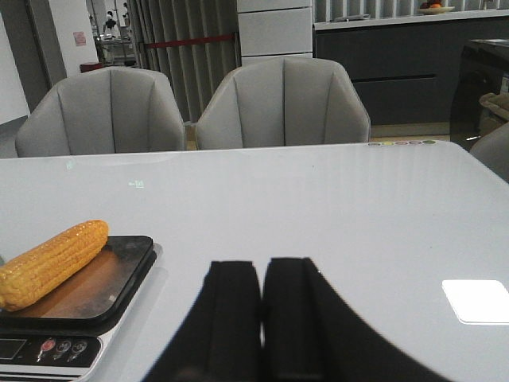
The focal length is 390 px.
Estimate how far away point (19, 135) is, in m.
1.12
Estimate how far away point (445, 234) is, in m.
0.50
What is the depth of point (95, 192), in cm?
72.5
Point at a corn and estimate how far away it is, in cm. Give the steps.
Location: (37, 270)
Opposite edges: (41, 244), (62, 281)
Size in the image = sqrt((62 - 41)^2 + (281 - 244)^2) = 43 px
Actual size ≈ 4.2 cm
Distance = focal length * actual size / size in the image = 390 * 4.2 / 43 = 38.1 cm
